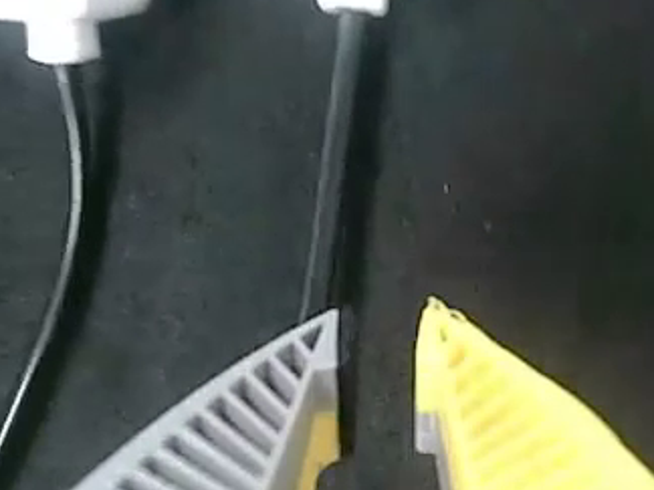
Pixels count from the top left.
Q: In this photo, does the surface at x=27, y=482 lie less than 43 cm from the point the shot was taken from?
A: yes
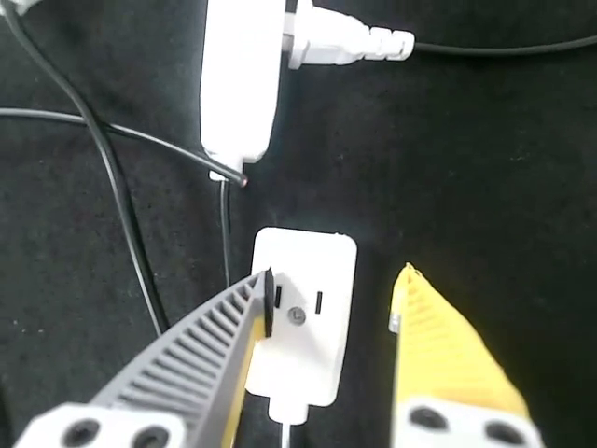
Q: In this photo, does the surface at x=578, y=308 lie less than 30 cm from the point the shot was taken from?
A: yes
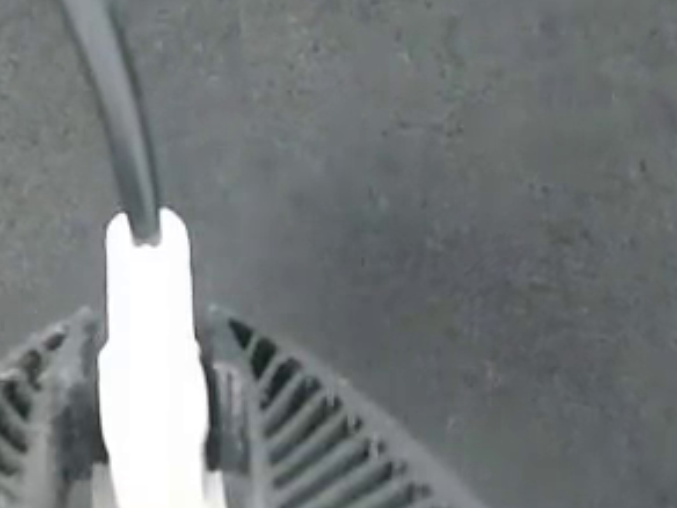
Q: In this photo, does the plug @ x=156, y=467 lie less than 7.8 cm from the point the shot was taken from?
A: no
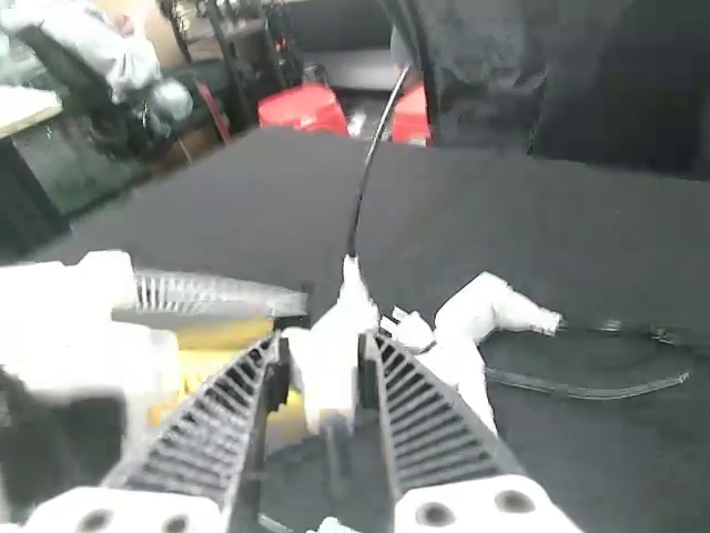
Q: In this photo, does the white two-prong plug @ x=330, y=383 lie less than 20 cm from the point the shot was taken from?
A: yes
